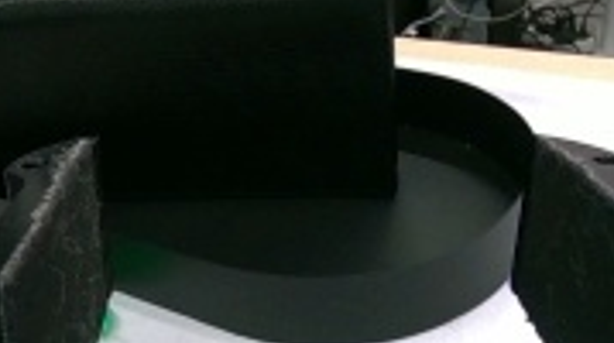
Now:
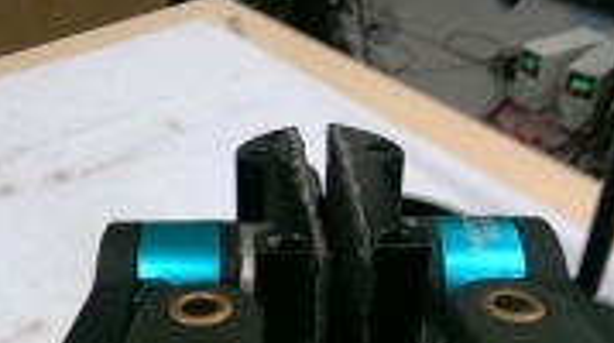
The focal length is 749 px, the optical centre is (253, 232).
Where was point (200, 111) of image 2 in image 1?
out of view
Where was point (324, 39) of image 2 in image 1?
hidden
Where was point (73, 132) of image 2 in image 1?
out of view
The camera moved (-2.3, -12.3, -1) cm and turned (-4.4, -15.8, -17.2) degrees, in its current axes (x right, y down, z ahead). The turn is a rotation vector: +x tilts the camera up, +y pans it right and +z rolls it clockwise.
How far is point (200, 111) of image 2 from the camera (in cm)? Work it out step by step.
Same point in image 1: out of view, so can't triangulate
Estimated depth ~ 58.5 cm
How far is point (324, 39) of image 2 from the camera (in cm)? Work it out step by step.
Same point in image 1: hidden, so can't triangulate
Estimated depth ~ 158.3 cm
